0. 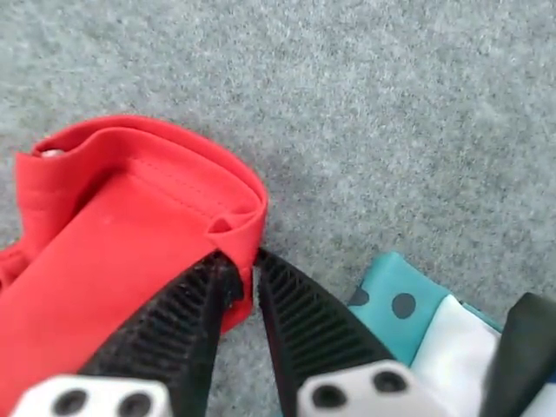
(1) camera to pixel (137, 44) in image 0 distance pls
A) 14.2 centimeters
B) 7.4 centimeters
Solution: A) 14.2 centimeters
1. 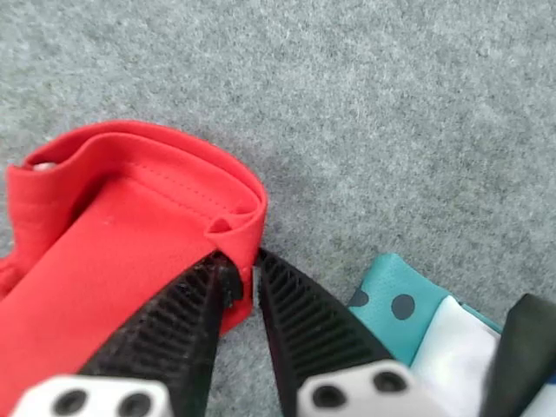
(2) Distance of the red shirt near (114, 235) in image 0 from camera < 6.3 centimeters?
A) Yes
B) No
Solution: B) No
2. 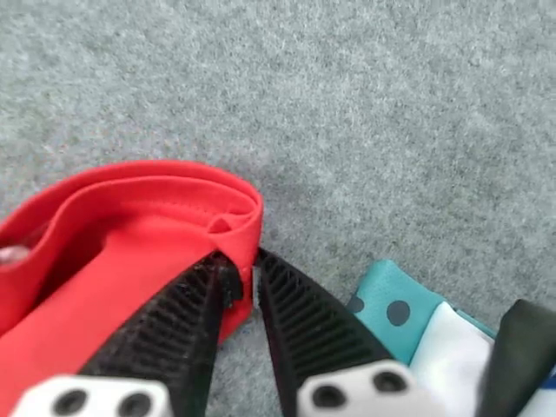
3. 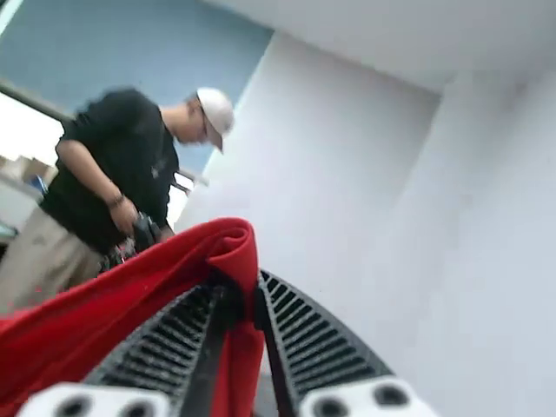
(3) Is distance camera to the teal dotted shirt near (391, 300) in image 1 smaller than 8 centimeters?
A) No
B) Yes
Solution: A) No
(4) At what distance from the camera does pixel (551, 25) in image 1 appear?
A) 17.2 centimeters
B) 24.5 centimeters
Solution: A) 17.2 centimeters
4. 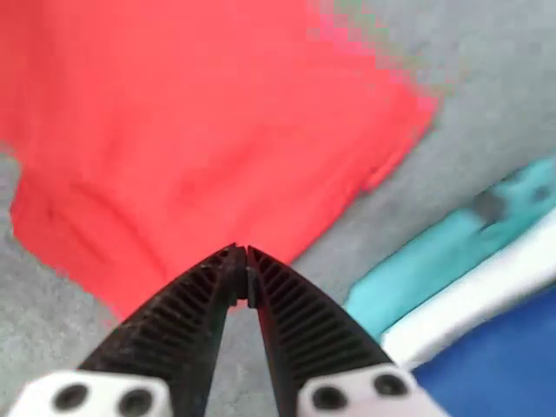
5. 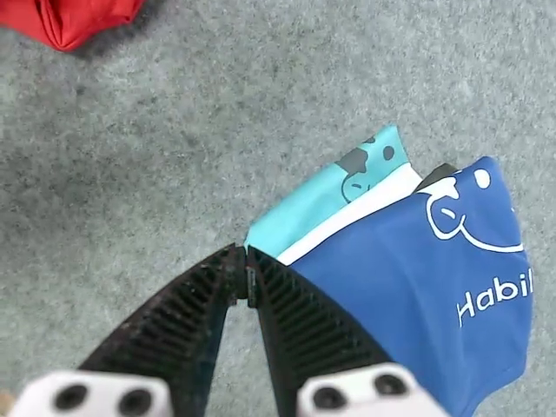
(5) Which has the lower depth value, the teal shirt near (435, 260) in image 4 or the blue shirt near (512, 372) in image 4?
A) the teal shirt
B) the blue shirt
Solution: B) the blue shirt
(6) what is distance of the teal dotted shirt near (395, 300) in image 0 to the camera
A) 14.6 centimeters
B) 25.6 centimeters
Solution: A) 14.6 centimeters
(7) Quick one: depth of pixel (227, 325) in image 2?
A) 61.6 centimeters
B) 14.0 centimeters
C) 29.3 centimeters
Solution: B) 14.0 centimeters
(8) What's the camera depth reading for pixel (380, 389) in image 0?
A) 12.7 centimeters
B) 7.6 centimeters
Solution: B) 7.6 centimeters
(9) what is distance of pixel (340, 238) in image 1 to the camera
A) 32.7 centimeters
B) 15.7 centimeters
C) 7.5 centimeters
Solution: B) 15.7 centimeters
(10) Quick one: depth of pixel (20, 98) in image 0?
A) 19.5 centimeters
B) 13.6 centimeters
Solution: B) 13.6 centimeters
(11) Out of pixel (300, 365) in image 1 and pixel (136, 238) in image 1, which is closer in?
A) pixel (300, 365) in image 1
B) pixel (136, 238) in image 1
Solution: A) pixel (300, 365) in image 1
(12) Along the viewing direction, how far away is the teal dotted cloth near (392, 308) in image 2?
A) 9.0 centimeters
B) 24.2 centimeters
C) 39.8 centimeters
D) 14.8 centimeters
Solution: D) 14.8 centimeters
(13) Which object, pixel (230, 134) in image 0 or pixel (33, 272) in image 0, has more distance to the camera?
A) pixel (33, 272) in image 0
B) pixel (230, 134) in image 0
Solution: B) pixel (230, 134) in image 0
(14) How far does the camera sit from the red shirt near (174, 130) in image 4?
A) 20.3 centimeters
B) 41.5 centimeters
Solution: A) 20.3 centimeters
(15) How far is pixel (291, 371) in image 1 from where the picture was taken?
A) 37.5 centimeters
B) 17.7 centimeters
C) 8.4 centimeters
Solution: C) 8.4 centimeters
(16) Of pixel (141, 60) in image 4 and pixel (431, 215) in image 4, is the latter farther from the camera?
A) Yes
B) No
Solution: A) Yes
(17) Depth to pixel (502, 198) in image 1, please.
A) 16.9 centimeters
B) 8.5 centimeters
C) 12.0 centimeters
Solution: A) 16.9 centimeters
